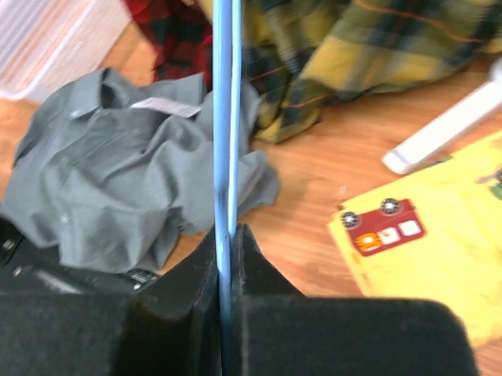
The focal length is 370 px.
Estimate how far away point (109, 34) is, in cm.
70.7
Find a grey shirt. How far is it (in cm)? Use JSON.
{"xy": [111, 178], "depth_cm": 45.4}
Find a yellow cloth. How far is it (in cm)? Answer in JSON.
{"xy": [482, 258], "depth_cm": 37.5}
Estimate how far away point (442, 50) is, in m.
0.398
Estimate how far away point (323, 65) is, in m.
0.399
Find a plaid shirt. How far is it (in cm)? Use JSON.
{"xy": [340, 29], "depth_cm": 37.2}
